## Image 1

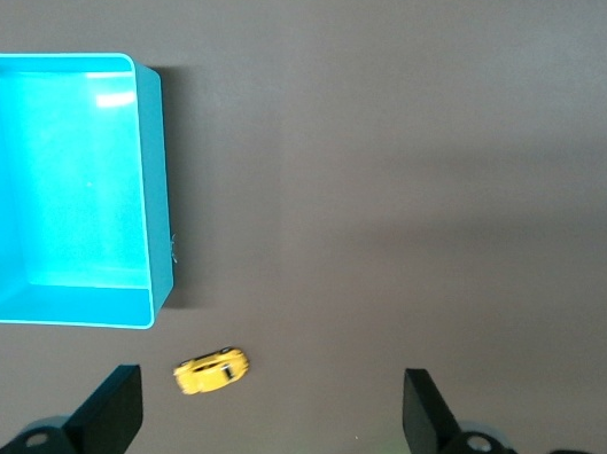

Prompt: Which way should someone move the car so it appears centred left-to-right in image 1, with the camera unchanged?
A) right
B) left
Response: A) right

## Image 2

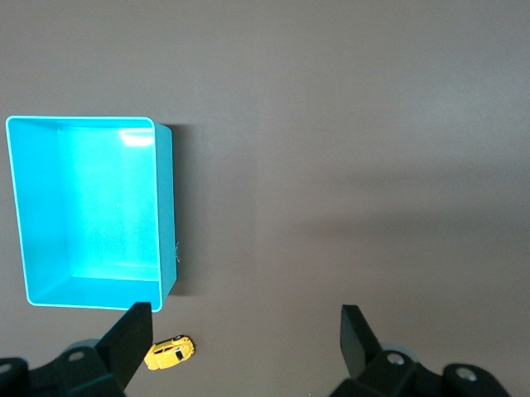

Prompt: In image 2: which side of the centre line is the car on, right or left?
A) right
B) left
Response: B) left

